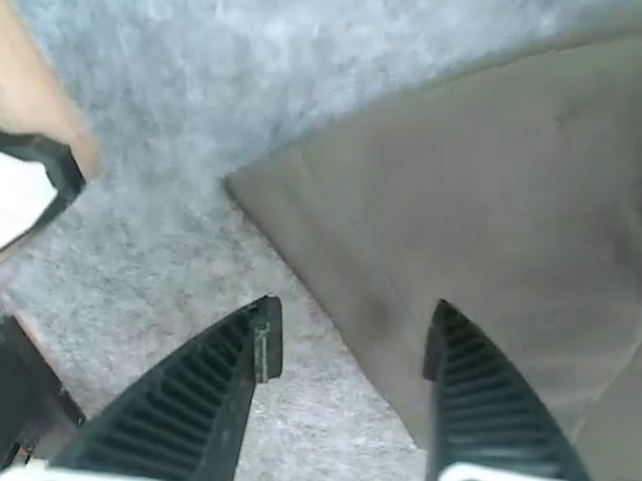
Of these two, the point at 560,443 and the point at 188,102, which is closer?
the point at 560,443

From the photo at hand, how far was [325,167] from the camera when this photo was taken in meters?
0.131

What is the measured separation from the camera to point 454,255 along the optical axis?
5.73 inches

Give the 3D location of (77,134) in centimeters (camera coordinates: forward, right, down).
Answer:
(13.6, -6.2, -2.7)

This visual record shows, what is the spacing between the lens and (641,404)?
0.576 ft

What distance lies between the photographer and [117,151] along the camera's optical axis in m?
0.134

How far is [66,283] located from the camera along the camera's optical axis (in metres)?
0.171

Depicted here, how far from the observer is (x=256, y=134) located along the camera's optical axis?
12.7 centimetres

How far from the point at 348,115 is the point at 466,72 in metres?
0.027

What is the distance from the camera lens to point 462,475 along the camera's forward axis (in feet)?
0.252

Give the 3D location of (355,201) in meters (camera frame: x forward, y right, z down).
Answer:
(0.137, 0.009, -0.010)

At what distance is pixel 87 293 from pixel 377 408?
0.110 m

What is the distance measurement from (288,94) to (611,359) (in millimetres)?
124

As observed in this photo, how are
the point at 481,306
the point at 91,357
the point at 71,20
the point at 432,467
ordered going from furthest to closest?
the point at 91,357
the point at 481,306
the point at 71,20
the point at 432,467

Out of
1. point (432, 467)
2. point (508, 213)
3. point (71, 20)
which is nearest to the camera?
point (432, 467)

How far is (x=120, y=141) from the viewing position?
0.132 m

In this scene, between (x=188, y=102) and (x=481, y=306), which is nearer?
(x=188, y=102)

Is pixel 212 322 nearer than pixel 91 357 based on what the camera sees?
Yes

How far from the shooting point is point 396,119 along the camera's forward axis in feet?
0.397

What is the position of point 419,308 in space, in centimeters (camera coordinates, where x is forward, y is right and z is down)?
(16.1, 3.0, 2.0)

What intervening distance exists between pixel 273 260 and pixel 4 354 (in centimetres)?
11.3

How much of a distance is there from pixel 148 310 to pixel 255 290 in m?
0.039

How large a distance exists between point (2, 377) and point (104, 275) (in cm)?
6.8
